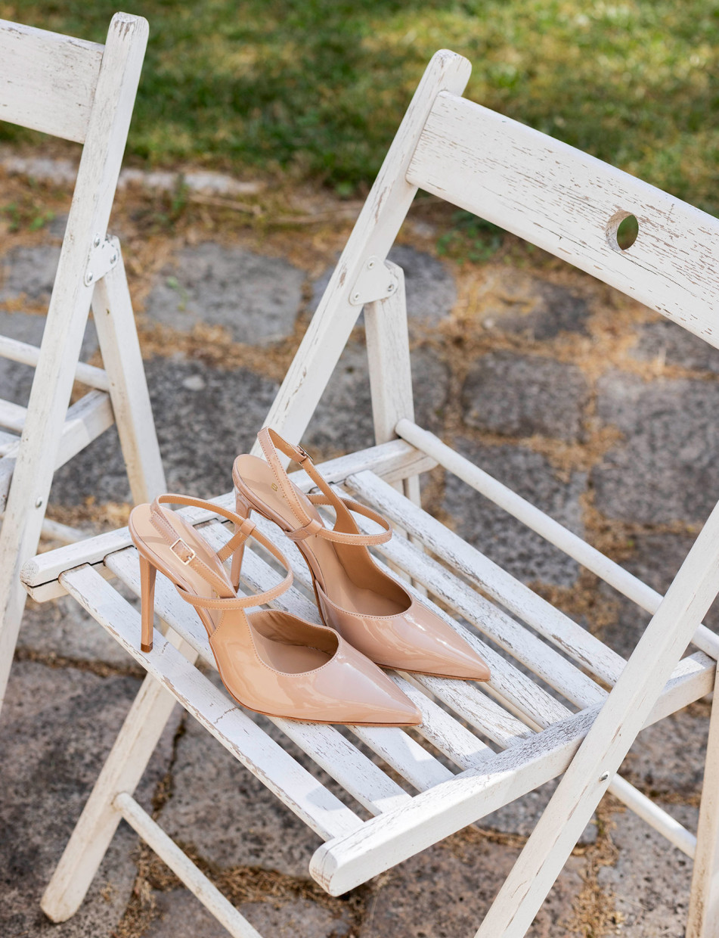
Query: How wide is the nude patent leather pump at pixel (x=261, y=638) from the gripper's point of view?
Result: 8.1 cm.
